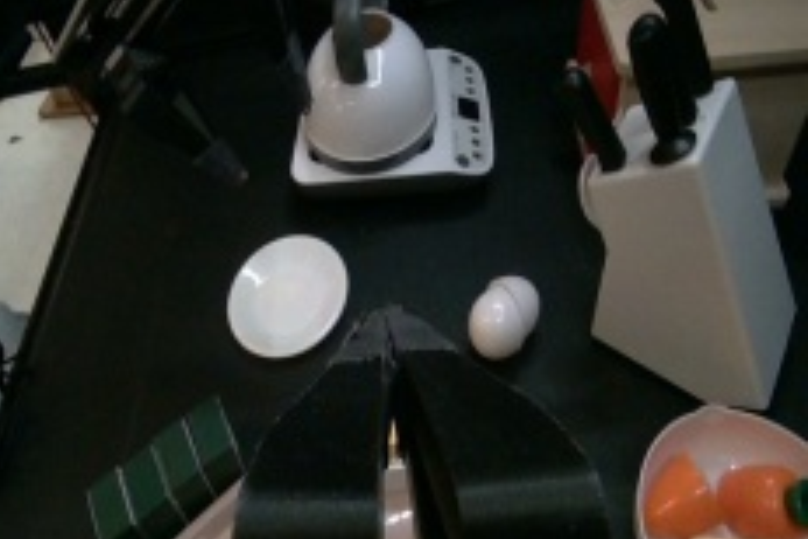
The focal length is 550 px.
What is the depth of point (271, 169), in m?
0.566
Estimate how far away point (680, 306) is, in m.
0.342
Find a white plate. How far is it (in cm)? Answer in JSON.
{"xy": [292, 292], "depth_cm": 45.8}
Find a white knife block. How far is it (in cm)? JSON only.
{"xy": [694, 288], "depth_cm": 33.2}
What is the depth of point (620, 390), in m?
0.374
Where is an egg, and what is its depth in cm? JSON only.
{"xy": [508, 313], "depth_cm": 38.4}
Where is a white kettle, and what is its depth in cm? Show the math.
Pixel: (372, 82)
Edge pixels: (316, 52), (424, 52)
Size in the image = 424 − 316 = 108 px
Actual size ≈ 9.6 cm
Depth = focal length × actual size / size in the image = 550 × 9.6 / 108 = 48.9 cm
